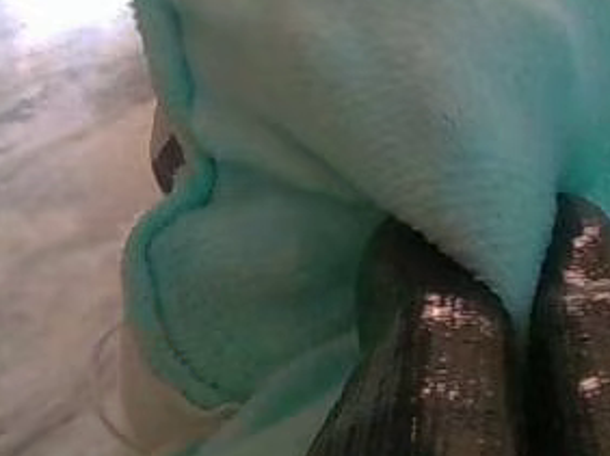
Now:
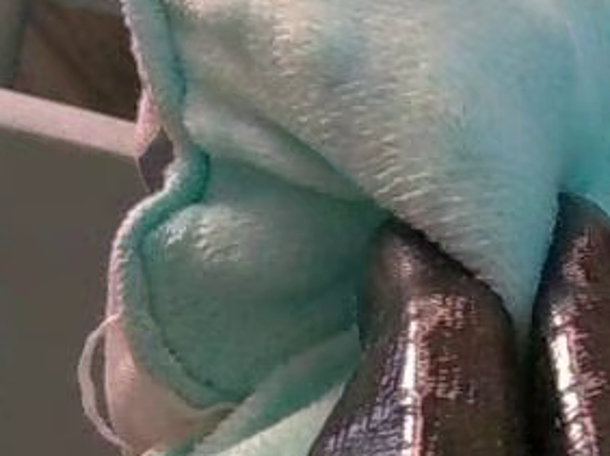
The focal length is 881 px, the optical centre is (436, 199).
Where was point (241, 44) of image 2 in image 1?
moved
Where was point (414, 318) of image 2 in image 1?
moved
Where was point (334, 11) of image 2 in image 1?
moved
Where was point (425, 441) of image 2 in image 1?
moved
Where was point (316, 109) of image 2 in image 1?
moved
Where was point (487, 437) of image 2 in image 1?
on the gripper
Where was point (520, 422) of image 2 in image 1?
on the gripper
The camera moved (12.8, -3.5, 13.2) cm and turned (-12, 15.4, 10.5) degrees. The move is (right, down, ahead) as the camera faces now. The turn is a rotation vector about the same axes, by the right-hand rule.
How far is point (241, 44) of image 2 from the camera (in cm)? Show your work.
Same point in image 1: it moved, so can't triangulate
Depth by eye ≈ 10.1 cm
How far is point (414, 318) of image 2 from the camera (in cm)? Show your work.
Same point in image 1: it moved, so can't triangulate
Depth by eye ≈ 7.2 cm
